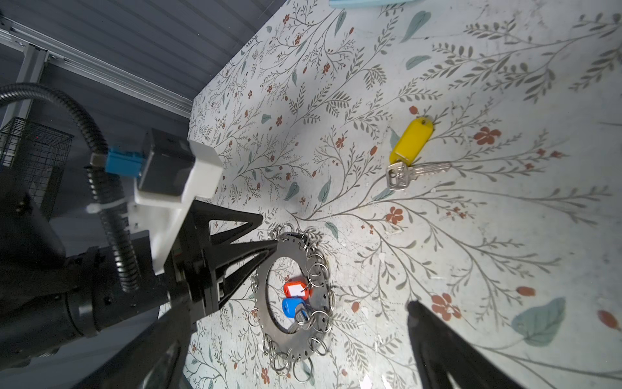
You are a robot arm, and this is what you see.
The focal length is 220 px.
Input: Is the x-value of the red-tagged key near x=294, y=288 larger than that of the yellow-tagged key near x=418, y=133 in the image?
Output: No.
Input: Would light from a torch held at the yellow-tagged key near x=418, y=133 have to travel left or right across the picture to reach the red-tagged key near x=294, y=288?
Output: Left.
